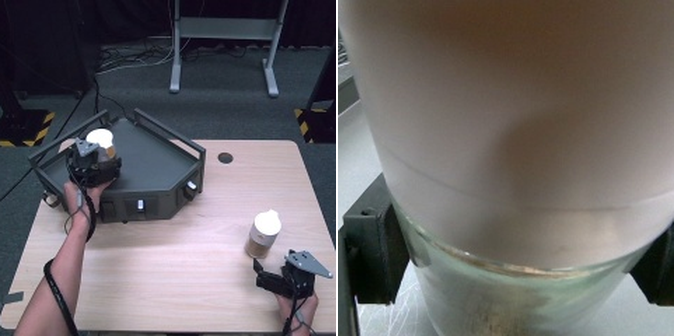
1. Judge whether pixel (590, 98) lies more than 2.2cm away from the camera.
Yep
2. How far is the white-capped jar at (537, 174) from me, looking through this camera?
About 4.5cm
3. If I drew a straight line from pixel (435, 39) to the white-capped jar at (537, 174), how long would it be?
About 2.3cm
4. In this picture, how far from the camera is pixel (541, 212)?
About 5.0cm
5. Pixel (435, 39) is how far from the camera?
About 3.6cm
6. What's farther from the viewpoint: pixel (669, 277) or pixel (557, 105)?
Pixel (669, 277)
7. Pixel (669, 277) to pixel (541, 212), how far?
About 5.0cm
